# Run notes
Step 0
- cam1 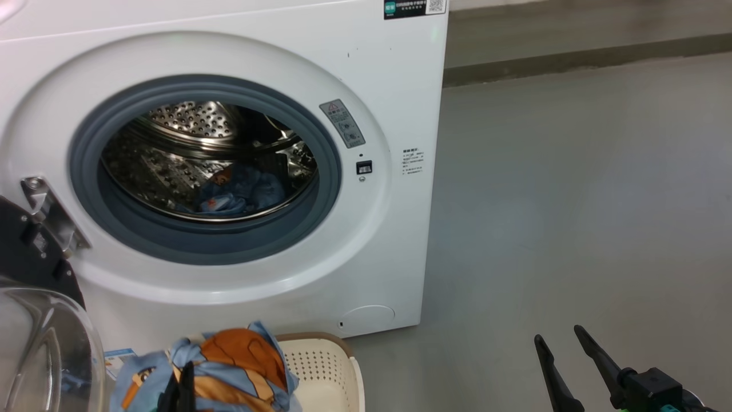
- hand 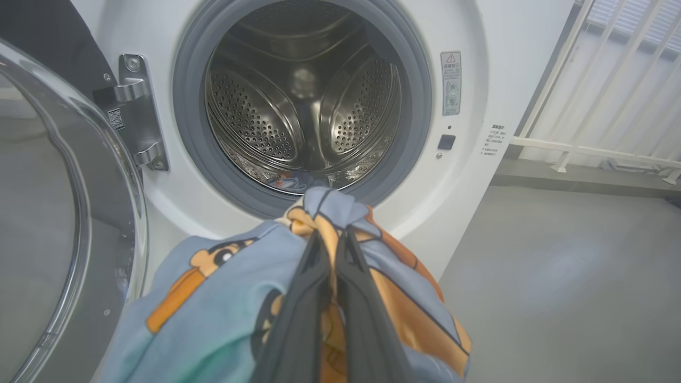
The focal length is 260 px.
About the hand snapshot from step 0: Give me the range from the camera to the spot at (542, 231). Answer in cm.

Roughly 103.6 centimeters.

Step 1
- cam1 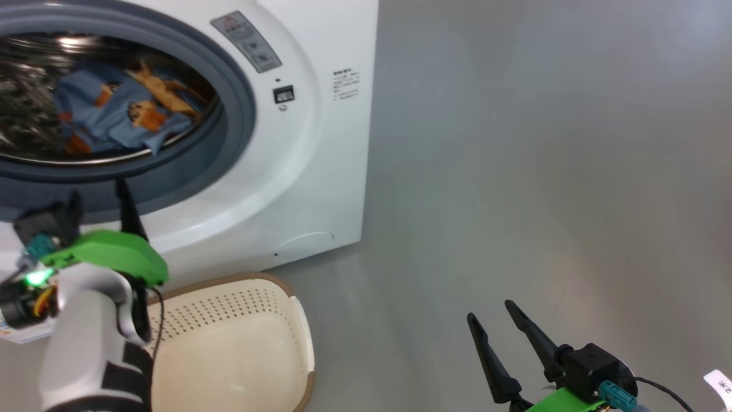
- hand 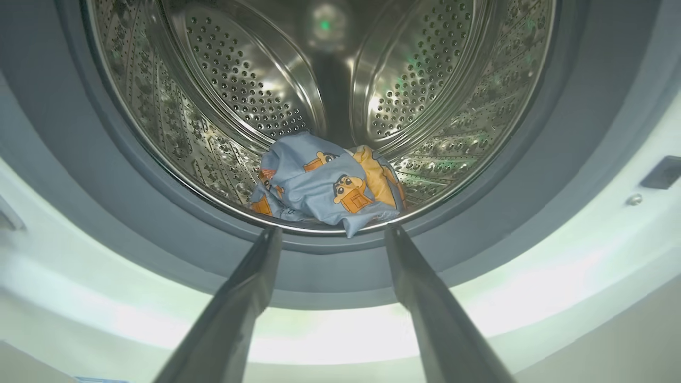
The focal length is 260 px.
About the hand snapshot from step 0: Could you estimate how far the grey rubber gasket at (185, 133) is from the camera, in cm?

It's about 31.8 centimeters away.

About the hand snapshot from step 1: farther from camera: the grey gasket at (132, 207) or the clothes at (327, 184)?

The clothes are the more distant one.

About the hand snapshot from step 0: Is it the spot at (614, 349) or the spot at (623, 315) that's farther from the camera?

The spot at (623, 315) is the farther one.

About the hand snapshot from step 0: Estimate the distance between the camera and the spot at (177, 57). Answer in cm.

Estimated at 27.3 centimeters.

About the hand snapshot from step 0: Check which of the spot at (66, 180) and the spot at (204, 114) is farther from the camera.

The spot at (204, 114) is deeper.

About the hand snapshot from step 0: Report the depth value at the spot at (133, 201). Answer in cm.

Around 19.0 centimeters.

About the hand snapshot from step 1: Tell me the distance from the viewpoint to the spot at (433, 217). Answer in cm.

Around 24.3 centimeters.

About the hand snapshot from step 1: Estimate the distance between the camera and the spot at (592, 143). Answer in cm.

I'd say 13.7 centimeters.

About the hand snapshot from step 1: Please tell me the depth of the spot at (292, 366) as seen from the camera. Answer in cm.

The depth is 24.5 centimeters.

